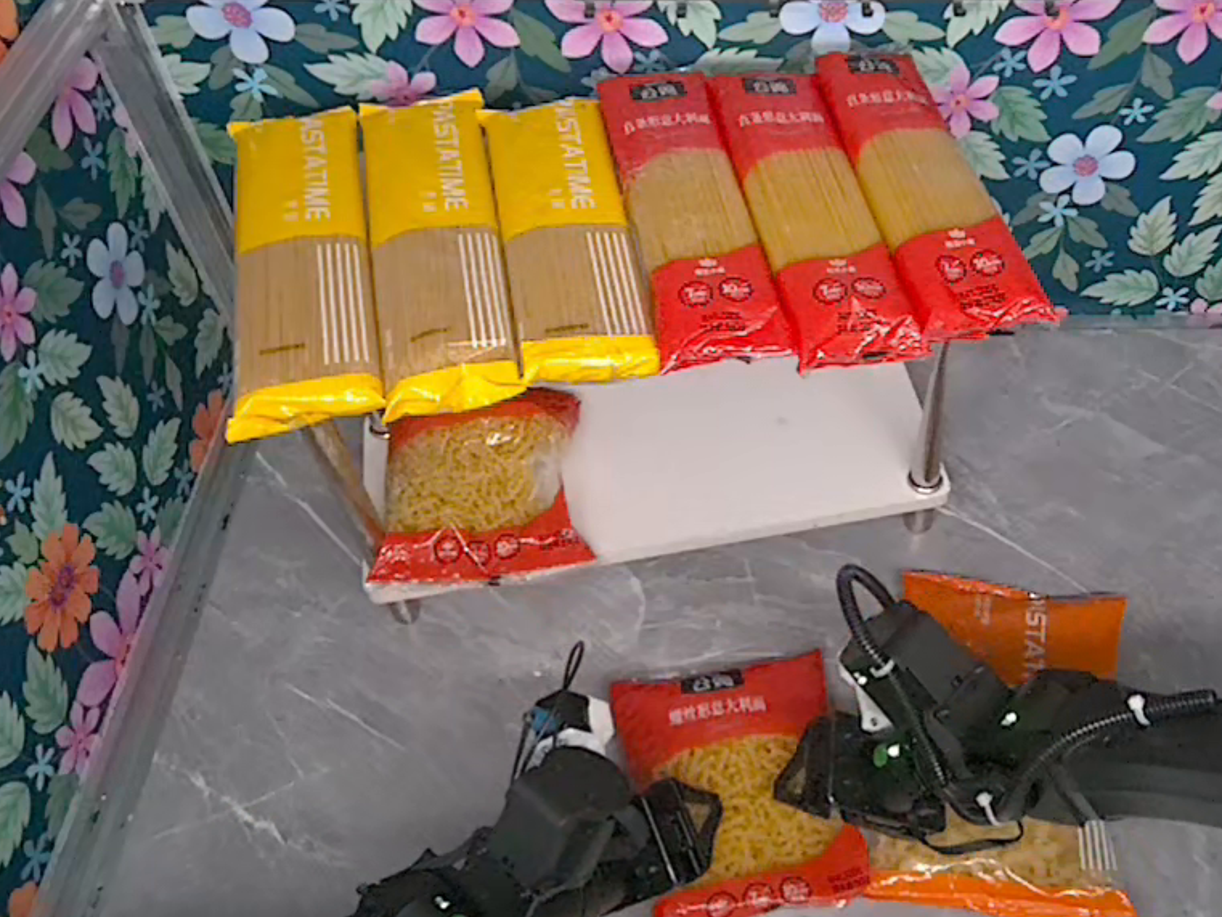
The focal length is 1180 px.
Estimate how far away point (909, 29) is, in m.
1.012
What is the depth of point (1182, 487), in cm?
110.6
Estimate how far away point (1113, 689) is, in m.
0.647
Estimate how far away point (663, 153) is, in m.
0.813
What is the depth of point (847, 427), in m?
1.063
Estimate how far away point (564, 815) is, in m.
0.648
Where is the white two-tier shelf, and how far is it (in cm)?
(667, 464), 102.4 cm
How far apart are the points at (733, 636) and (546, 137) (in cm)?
43.7
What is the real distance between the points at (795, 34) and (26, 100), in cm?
60.2
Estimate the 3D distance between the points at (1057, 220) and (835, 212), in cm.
46.6
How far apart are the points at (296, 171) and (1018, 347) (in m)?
0.717
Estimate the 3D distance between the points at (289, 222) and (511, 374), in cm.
21.0
